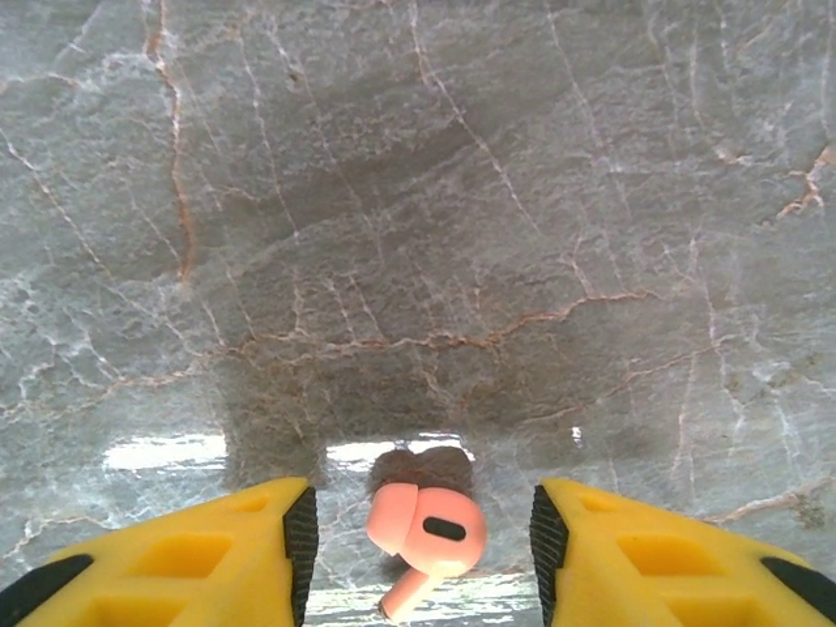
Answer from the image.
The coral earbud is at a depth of 9 centimetres.
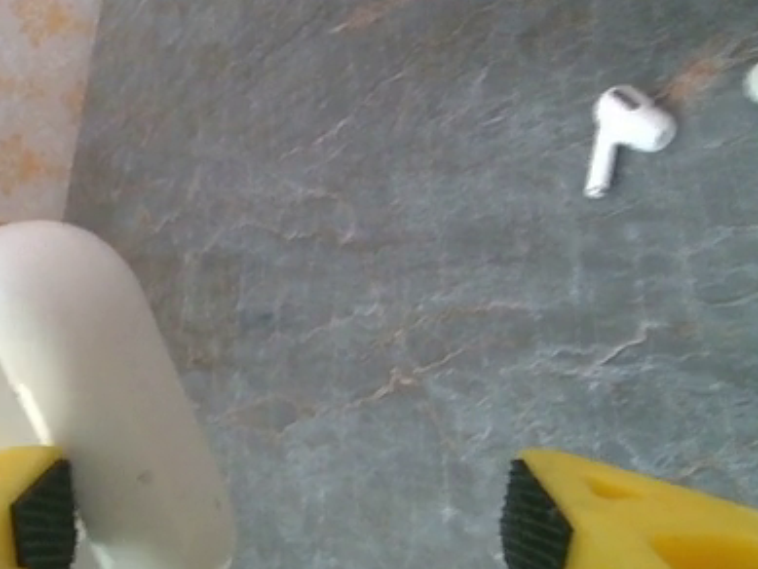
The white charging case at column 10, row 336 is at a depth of 9 centimetres.
